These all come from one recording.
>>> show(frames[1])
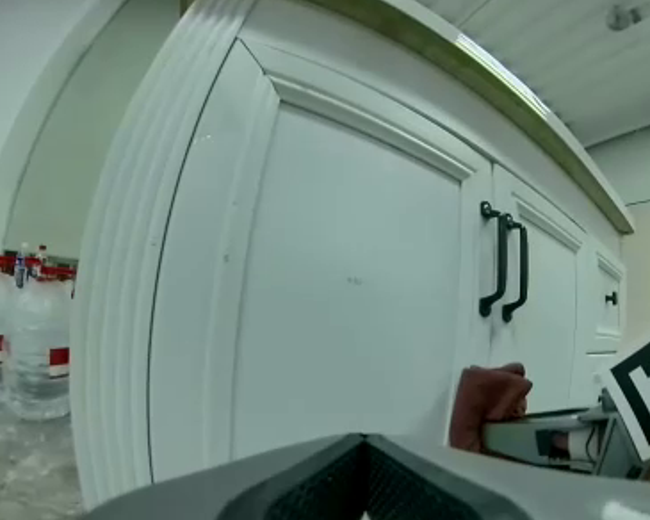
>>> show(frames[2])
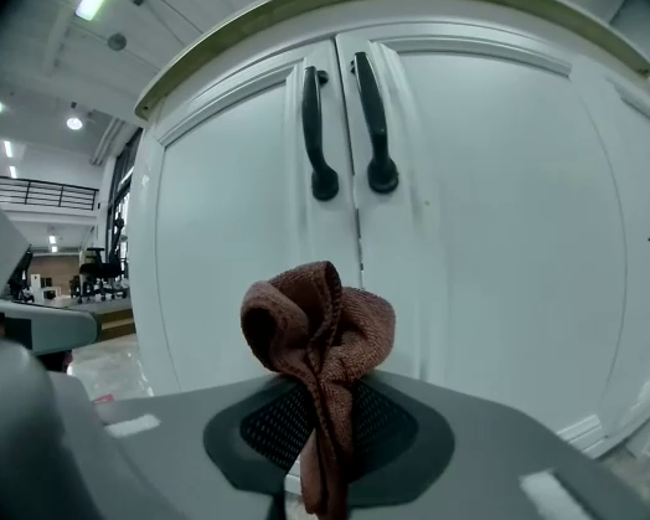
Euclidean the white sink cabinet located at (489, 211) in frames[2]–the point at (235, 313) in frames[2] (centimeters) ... 20.2
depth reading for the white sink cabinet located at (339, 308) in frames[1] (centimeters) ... 18.9
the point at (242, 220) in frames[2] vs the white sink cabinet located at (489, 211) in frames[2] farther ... point at (242, 220) in frames[2]
